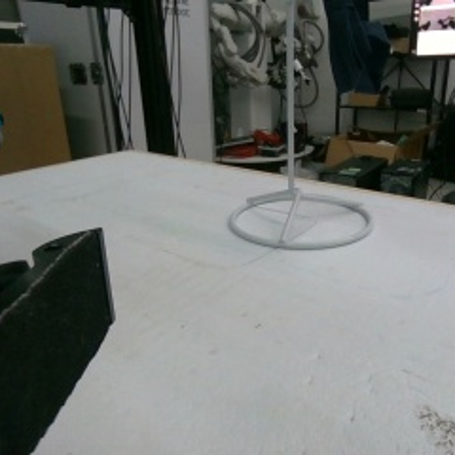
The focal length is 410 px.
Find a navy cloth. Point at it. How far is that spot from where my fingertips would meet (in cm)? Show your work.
Where the fingertips would meet: at (294, 250), depth ≈ 11.2 cm
Navy cloth: at (357, 36), depth ≈ 25.9 cm
Forward = object depth - fingertip depth = 25.9 - 11.2 = 14.7 cm
Right of the fingertips ≈ 5.2 cm
Down from the fingertips ≈ -12.6 cm
Straight-line distance = √(forward² + right² + down²) = √(14.7² + 5.2² + (-12.6)²) = 20.0 cm
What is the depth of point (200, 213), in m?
0.430
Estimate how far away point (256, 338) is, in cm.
23.3
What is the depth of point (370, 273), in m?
0.301
